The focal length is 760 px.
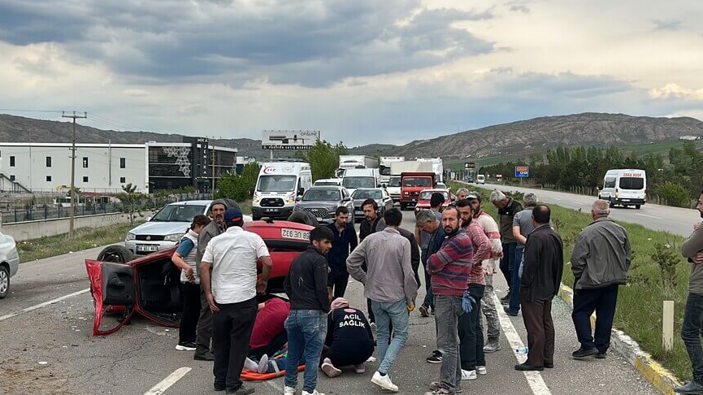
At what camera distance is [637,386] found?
7583 mm

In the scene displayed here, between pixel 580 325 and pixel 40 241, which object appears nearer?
pixel 580 325

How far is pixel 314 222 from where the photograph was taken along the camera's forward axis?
12.8 meters

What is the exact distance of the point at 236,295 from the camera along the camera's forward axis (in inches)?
279

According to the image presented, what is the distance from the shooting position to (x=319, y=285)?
696cm

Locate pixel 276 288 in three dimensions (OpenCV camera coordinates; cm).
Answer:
(-112, 136, 1128)

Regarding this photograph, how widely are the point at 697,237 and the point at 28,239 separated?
33.7 m

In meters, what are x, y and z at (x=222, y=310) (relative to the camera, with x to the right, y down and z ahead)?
(-1.23, 1.08, 7.16)

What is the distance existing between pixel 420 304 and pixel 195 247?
4.99 m

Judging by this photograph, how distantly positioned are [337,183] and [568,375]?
120 ft

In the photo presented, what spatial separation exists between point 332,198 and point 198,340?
23.1m

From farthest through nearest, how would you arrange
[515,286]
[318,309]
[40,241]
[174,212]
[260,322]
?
[40,241] > [174,212] > [515,286] > [260,322] > [318,309]

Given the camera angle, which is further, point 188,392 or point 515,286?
point 515,286

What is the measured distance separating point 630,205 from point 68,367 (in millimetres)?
50240

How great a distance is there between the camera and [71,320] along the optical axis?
11120 mm

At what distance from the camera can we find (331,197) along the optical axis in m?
32.1

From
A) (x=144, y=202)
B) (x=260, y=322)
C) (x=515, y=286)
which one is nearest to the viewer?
(x=260, y=322)

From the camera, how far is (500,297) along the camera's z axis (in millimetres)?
13583

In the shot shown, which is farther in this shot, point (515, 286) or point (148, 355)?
point (515, 286)

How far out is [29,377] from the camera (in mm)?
7906

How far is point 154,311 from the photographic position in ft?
35.5

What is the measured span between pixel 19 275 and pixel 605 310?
13599mm

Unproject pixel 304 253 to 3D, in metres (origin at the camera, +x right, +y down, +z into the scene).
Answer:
(-0.45, 0.53, 7.22)
